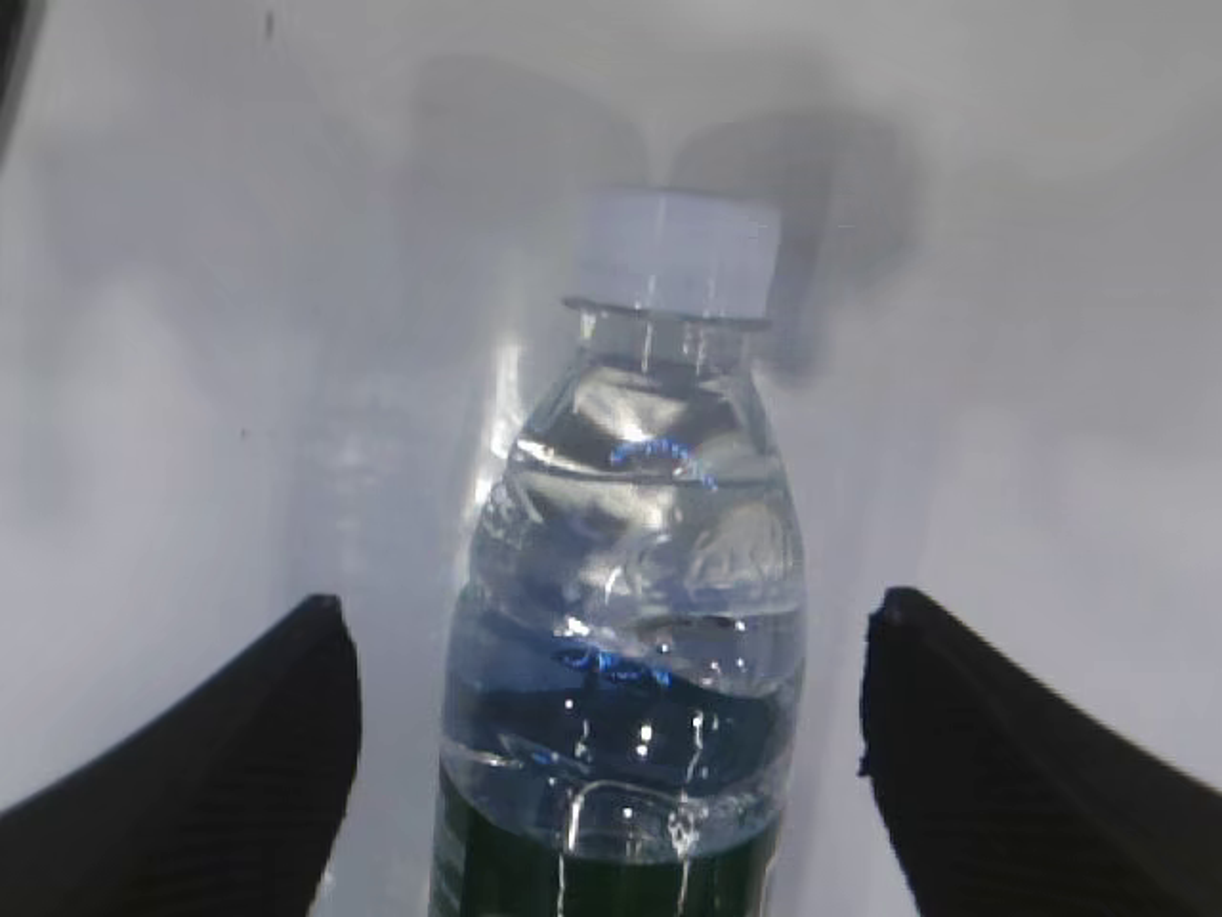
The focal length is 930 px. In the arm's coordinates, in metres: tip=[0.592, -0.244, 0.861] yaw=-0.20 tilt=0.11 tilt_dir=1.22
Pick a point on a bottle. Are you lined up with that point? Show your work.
Bottle: at (640, 574)
Where the gripper would land: (602, 559)
Gap right in the image ≈ 0.005 m
Gap up in the image ≈ -0.002 m
Image right, in the arm's axes = (cos(yaw), sin(yaw)) = (cos(-0.20), sin(-0.20)) = (0.980, -0.199)
Image up, in the arm's axes = (-sin(yaw), cos(yaw)) = (0.199, 0.980)
Move = gap right · image right + gap up · image up = 0.005 · (0.980, -0.199) + (-0.002) · (0.199, 0.980) = (0.005, -0.003) m
New position = tip + move = (0.592, -0.244) + (0.005, -0.003) = (0.597, -0.247) m
Distance to move = √(0.005² + (-0.003)²) = 0.006 m
Lined up (within 0.02 m)? 0.006 < 0.02, so yes
